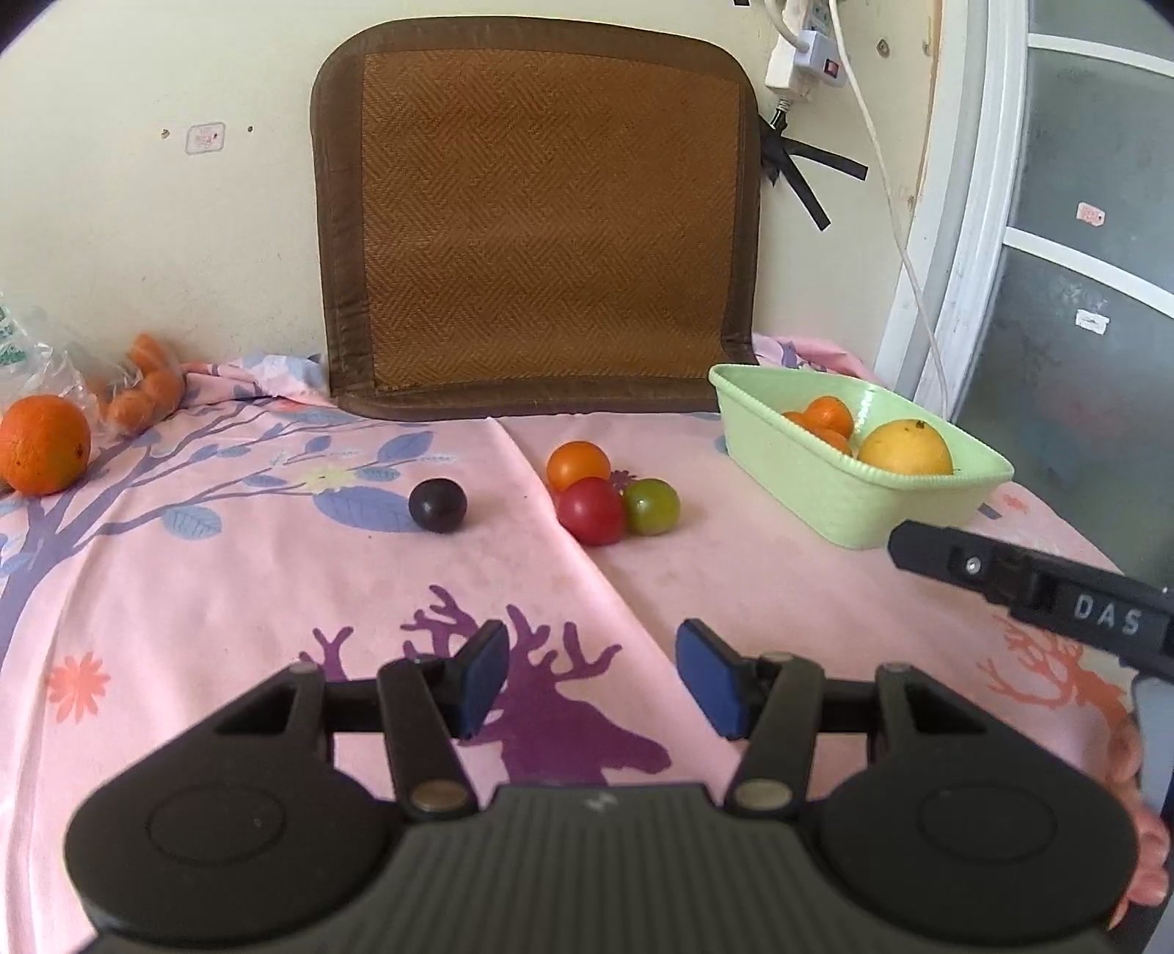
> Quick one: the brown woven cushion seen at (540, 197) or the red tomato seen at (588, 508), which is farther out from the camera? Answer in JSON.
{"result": "brown woven cushion"}
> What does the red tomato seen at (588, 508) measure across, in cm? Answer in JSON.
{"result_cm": 3.2}
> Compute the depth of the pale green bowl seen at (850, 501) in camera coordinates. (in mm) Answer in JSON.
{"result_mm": 250}
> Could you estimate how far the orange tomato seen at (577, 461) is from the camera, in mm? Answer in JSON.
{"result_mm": 268}
